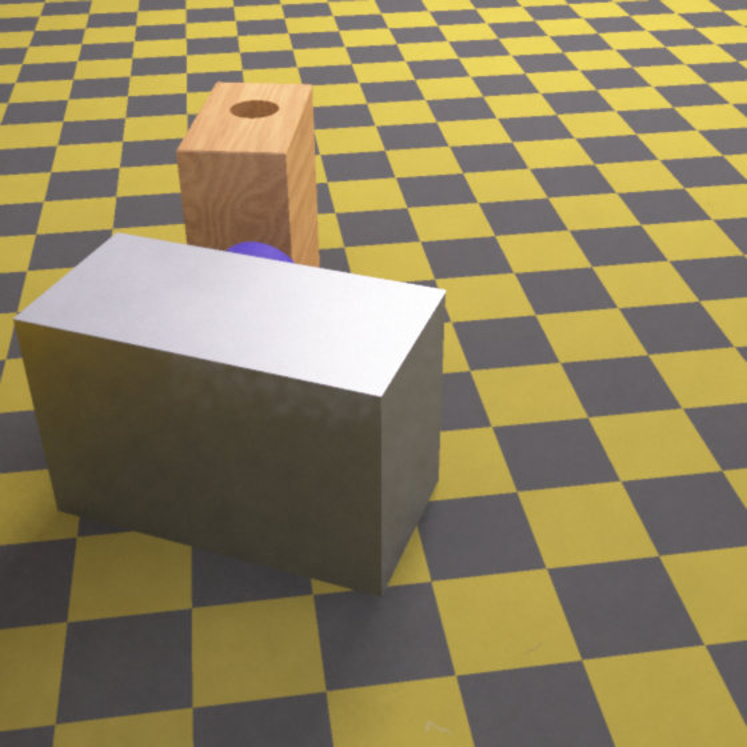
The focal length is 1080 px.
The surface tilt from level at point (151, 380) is 90°.
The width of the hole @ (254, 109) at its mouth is 1.7 centimeters.
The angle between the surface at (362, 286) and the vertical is 90°.
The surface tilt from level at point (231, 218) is 90°.
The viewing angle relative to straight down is 55°.
